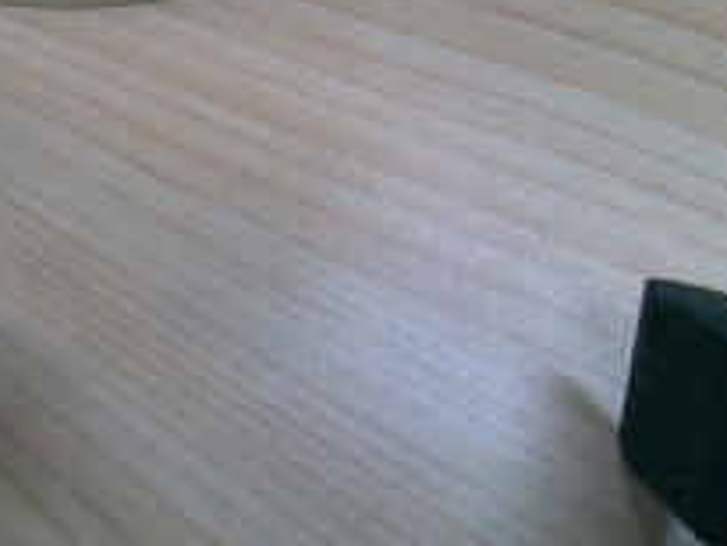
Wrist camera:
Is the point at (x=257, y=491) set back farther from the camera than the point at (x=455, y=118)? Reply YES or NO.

NO.

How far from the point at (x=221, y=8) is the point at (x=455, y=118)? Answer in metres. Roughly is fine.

It's about 0.04 m.

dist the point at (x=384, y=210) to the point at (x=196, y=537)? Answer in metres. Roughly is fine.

0.05 m

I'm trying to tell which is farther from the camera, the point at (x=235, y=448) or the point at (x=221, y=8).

The point at (x=221, y=8) is further away.

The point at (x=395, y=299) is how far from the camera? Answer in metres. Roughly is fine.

0.11 m or so.

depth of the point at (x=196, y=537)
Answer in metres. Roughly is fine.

I'd say 0.09 m.

